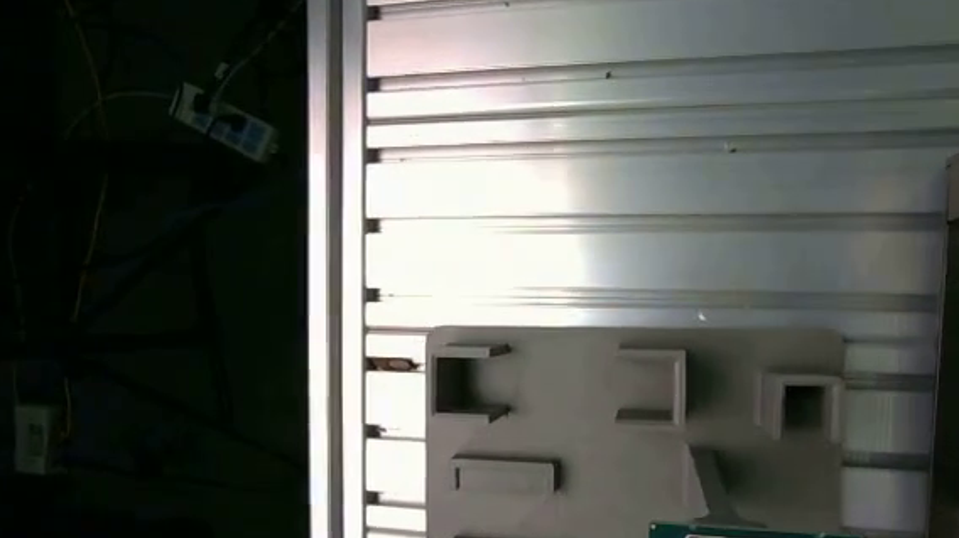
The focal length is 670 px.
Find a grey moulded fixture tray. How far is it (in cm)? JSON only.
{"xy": [574, 435], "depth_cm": 36.0}
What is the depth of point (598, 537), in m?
0.361
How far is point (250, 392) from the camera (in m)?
1.306
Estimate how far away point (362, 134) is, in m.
0.381
